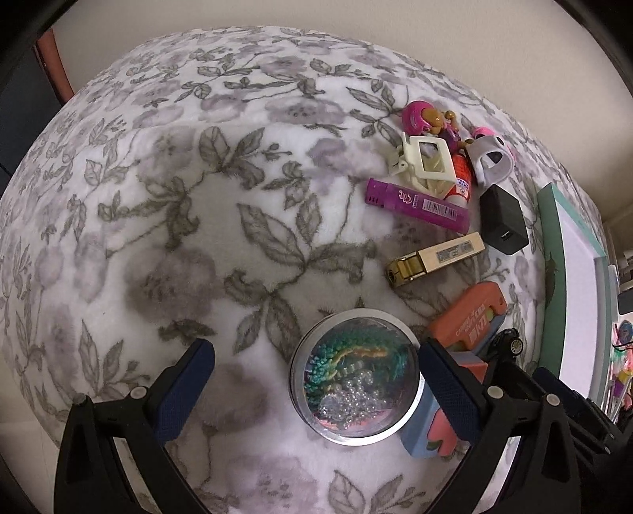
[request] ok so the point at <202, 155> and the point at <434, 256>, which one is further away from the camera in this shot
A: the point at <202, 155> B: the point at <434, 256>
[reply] A
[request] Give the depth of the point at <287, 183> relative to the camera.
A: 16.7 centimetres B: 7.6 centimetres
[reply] A
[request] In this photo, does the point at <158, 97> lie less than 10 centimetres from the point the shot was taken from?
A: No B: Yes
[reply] A
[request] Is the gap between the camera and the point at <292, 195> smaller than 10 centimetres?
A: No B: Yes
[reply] A
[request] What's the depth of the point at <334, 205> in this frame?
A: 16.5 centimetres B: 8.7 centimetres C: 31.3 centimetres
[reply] A
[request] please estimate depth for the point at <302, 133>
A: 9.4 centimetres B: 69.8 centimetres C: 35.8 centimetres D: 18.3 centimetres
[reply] D
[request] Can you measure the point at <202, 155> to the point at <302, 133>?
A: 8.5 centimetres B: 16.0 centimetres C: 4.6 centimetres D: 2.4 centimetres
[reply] A
